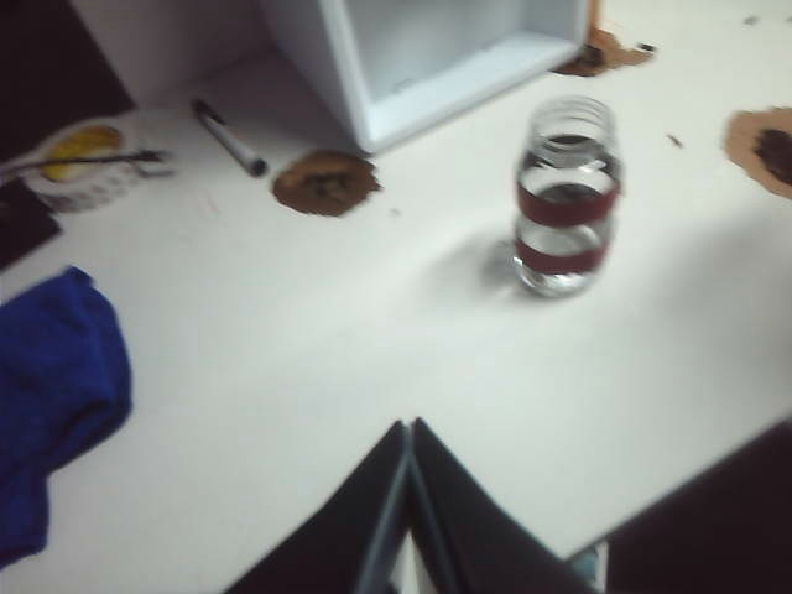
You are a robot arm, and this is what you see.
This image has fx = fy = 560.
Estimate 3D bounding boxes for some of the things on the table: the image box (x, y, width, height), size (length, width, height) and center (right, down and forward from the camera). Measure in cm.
clear glass jar: [514, 97, 107, 200]; [5.7, 4.8, 13.2]; [10.5, -5.2, 36.0] cm

